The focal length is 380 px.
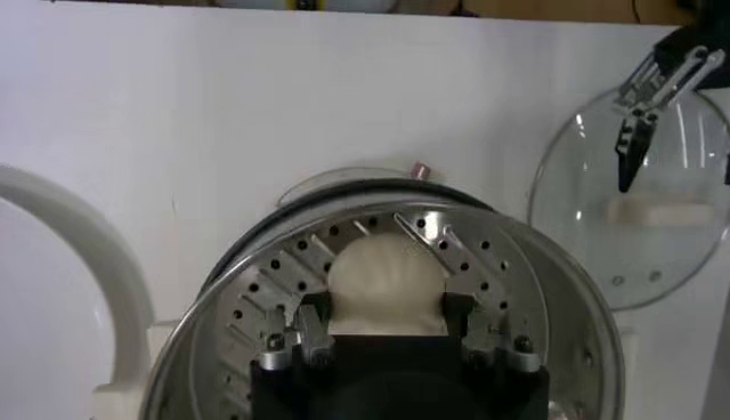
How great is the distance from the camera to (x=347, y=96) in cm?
39.1

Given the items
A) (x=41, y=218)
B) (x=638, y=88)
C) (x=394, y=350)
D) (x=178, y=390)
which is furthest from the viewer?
(x=41, y=218)

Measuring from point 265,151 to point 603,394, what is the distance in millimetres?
352

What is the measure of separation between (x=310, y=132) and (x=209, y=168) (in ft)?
0.358

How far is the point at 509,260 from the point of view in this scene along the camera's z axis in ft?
0.947

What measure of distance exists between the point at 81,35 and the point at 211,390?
331mm

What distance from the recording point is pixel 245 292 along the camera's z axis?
0.262 metres

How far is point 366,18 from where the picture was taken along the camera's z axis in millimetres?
380

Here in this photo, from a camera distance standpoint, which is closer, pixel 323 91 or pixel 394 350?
pixel 394 350

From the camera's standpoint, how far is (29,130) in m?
0.349

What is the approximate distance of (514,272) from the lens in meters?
0.292

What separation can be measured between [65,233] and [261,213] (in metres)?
0.185

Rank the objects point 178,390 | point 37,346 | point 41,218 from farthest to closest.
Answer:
point 37,346
point 41,218
point 178,390

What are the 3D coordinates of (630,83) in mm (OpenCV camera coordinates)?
(202, -101, 291)

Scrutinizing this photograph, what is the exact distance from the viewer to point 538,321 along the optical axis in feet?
0.996

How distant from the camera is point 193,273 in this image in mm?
404

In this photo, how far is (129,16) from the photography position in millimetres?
343

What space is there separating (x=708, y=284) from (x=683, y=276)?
0.047m

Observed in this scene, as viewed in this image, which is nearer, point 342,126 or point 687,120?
point 342,126

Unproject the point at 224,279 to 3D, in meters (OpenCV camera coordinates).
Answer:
(-0.084, 0.037, 0.217)

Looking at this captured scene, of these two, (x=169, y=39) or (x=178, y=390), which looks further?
(x=169, y=39)

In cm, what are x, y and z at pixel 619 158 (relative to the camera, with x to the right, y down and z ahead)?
(20.6, -4.6, 30.9)

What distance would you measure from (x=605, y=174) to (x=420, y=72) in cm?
26.0
